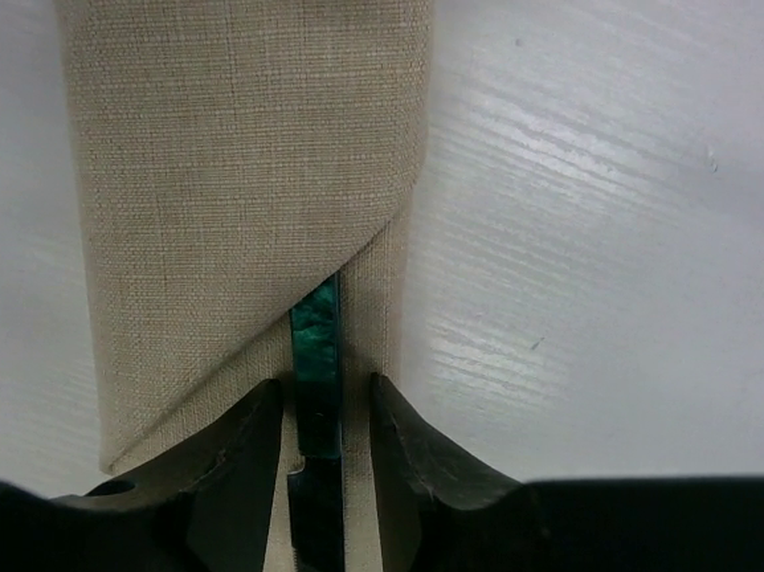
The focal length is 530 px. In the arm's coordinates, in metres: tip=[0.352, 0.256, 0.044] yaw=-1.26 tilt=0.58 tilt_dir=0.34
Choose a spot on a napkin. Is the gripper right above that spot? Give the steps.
Napkin: at (235, 159)
Where the gripper would land: (324, 389)
Gap right in the picture: about -0.019 m
Gap up in the picture: about 0.063 m
Picture right, in the arm's axes = (cos(yaw), sin(yaw)) = (cos(-1.26), sin(-1.26)) = (0.306, -0.952)
Picture up, in the arm's axes = (-sin(yaw), cos(yaw)) = (0.952, 0.306)
Move = gap right * picture right + gap up * picture up = -0.019 * (0.306, -0.952) + 0.063 * (0.952, 0.306) = (0.054, 0.037) m
Goal = tip + move = (0.352, 0.256) + (0.054, 0.037) = (0.406, 0.293) m
Distance to move = sqrt(0.054^2 + 0.037^2) = 0.065 m
Lined up (within 0.02 m)? 0.065 >= 0.02, so no
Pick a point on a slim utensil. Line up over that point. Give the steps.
Slim utensil: at (315, 338)
Where the gripper would land: (324, 389)
Gap right in the picture: about -0.002 m
Gap up in the picture: about 0.017 m
Picture right, in the arm's axes = (cos(yaw), sin(yaw)) = (cos(-1.26), sin(-1.26)) = (0.306, -0.952)
Picture up, in the arm's axes = (-sin(yaw), cos(yaw)) = (0.952, 0.306)
Move = gap right * picture right + gap up * picture up = -0.002 * (0.306, -0.952) + 0.017 * (0.952, 0.306) = (0.016, 0.007) m
Goal = tip + move = (0.352, 0.256) + (0.016, 0.007) = (0.368, 0.263) m
Distance to move = sqrt(0.016^2 + 0.007^2) = 0.017 m
Already lined up (within 0.02 m)? 0.017 < 0.02, so yes
